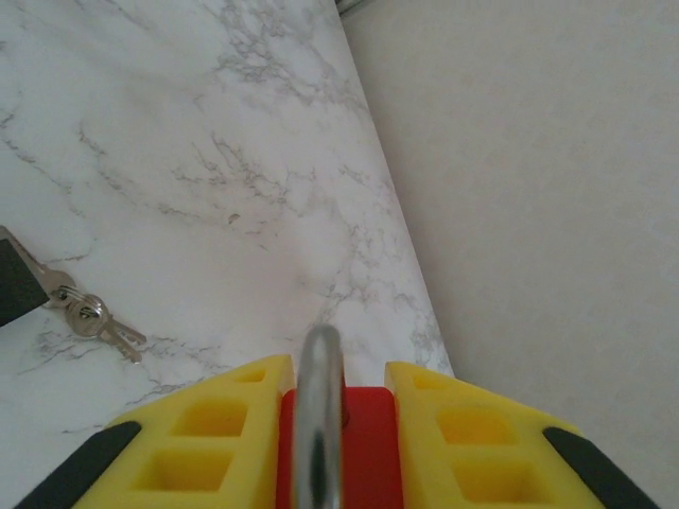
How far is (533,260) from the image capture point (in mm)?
645

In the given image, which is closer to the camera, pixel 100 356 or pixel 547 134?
pixel 100 356

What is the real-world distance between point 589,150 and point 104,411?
66.5 cm

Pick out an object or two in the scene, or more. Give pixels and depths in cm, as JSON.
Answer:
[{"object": "red padlock", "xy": [361, 424], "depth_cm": 7.3}]

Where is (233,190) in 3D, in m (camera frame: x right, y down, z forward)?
(-0.075, -0.045, 0.300)

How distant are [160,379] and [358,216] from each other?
331mm

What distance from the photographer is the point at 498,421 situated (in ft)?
0.227

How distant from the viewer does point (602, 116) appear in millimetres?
588

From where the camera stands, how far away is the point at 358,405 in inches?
2.97

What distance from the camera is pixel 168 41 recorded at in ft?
0.928

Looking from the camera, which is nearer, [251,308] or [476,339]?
[251,308]

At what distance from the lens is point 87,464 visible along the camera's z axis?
5.5 cm

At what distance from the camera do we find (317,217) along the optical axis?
0.404m

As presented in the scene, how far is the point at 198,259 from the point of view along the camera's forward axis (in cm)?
25.0

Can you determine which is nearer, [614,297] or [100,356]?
[100,356]

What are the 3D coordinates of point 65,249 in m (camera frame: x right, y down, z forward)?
(-0.120, -0.001, 0.181)

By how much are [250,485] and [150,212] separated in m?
0.204

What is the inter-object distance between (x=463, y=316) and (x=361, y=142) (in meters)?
0.336
